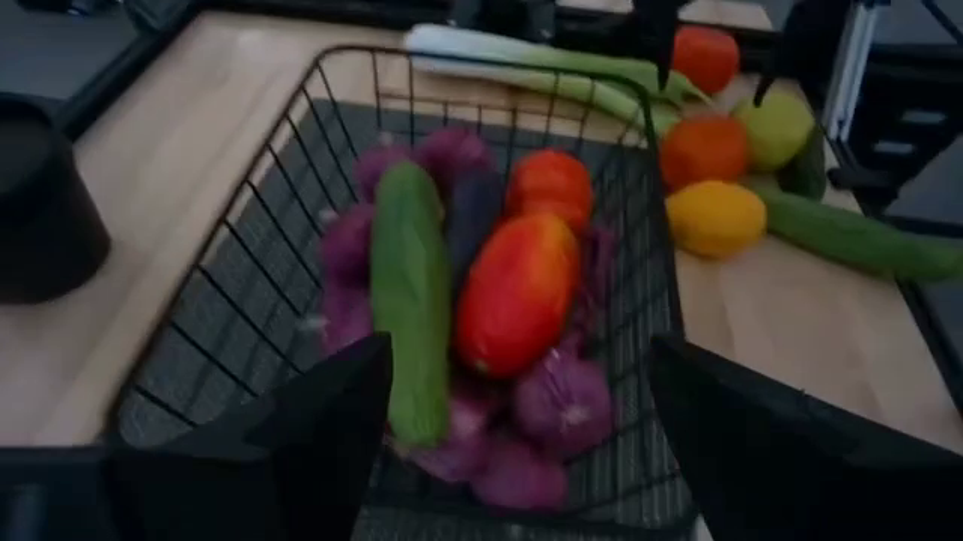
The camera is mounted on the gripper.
Lateral offset, tool tip to the yellow fruit seen at (x=716, y=211)?
[a] right: 16.7 cm
[b] left: 16.7 cm
a
If the end effector travels 10 cm straight along where it's pointed, does it stop short of the yellow fruit seen at (x=716, y=211)?
[a] No
[b] Yes
b
